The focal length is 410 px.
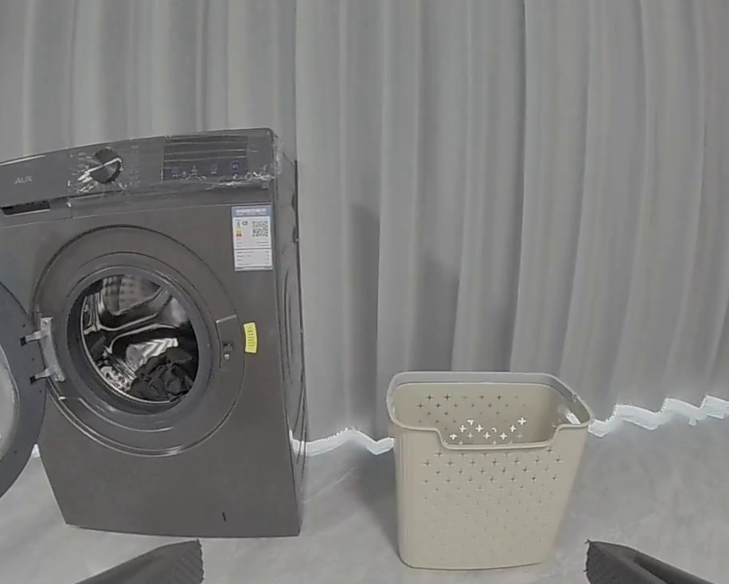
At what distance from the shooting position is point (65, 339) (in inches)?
28.05

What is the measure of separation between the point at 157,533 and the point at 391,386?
2.130ft

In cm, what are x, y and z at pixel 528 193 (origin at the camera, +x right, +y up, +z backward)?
(45.4, 28.2, -109.8)

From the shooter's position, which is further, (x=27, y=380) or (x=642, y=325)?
(x=642, y=325)

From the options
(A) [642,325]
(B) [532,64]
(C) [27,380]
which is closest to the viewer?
(C) [27,380]

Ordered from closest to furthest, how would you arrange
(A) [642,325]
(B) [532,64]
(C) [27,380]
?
(C) [27,380] < (B) [532,64] < (A) [642,325]

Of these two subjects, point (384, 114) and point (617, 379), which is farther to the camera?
point (617, 379)

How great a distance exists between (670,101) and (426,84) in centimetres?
79.4

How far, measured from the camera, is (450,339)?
1.185 m

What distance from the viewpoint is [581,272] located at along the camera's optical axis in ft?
3.799

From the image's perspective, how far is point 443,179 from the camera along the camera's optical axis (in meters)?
1.116

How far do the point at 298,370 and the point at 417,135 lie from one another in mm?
696

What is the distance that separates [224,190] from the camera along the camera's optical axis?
679mm

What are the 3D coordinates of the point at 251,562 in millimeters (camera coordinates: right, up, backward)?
(-249, -568, -753)

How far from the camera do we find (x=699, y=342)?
1248 millimetres

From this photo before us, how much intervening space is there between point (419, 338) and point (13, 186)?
1061mm

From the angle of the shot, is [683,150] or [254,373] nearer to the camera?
[254,373]

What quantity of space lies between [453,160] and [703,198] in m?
0.892

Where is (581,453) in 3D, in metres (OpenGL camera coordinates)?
(0.392, -0.286, -0.652)

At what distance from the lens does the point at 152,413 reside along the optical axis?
0.761 meters

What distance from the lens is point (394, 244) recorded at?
1.130 meters

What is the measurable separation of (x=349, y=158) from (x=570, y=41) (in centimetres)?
73.6

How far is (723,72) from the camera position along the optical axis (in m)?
1.049
